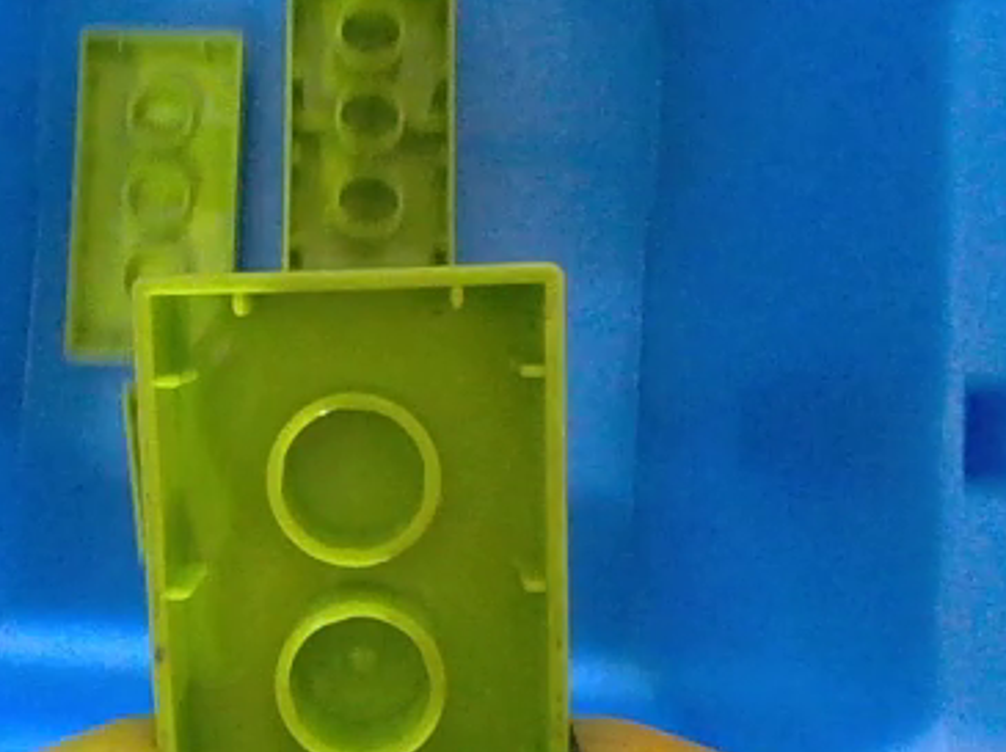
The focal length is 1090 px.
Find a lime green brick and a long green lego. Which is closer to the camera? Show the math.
Lime green brick: pixel (354, 433), depth ≈ 8.1 cm
Long green lego: pixel (373, 6), depth ≈ 20.7 cm
Compare the depths: 8.1 < 20.7
Closer to the camera: lime green brick
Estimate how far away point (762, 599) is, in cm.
15.5
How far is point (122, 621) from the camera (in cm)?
21.4
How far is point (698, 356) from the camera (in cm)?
18.8
